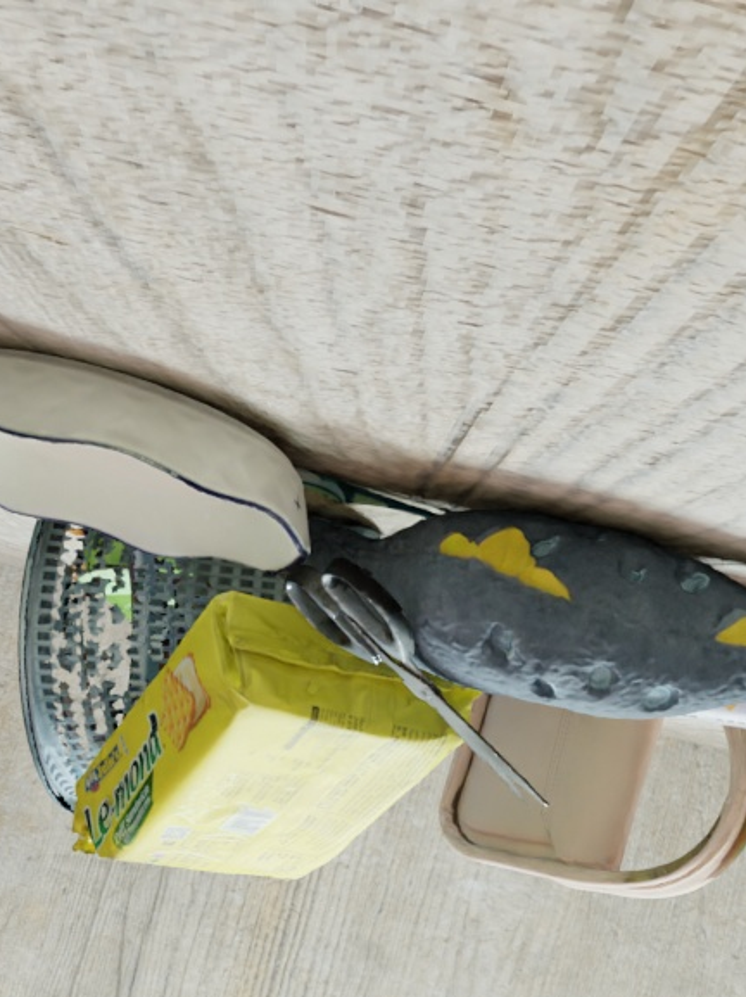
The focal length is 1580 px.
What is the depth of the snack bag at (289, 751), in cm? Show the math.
Edges: (283, 601), (93, 855)
True size ~ 17.8 cm
Apparent size = sqrt((283 - 93)**2 + (855 - 601)**2) = 317 px
Depth = focal length * true size / apparent size = 1580 * 17.8 / 317 = 88.7 cm
